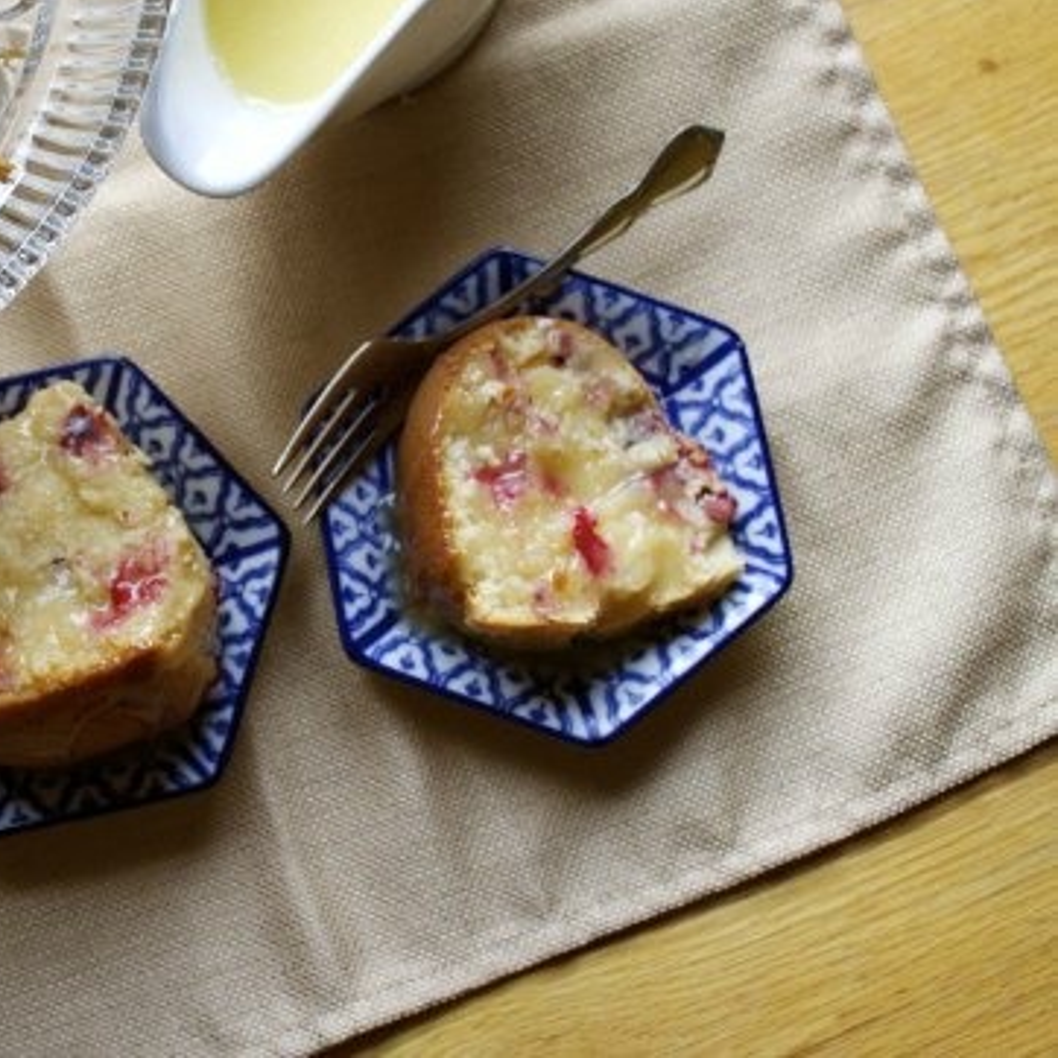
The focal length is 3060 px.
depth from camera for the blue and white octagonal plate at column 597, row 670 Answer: 34.3 inches.
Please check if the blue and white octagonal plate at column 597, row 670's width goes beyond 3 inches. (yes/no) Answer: Yes.
